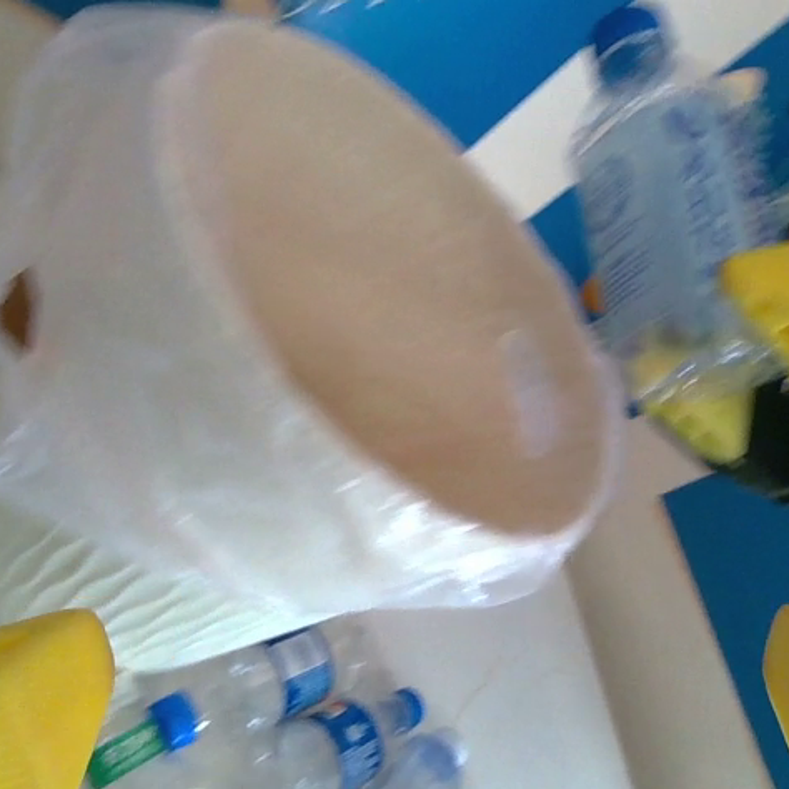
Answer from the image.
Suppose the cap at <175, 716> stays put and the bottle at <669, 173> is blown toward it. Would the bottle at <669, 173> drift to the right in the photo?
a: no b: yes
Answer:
a
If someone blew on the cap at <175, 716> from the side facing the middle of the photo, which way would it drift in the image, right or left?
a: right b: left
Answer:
b
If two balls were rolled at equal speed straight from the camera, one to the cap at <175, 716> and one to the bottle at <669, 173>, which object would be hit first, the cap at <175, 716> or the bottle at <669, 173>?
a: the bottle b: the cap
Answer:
a
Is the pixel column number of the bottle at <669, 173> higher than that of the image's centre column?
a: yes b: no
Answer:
a
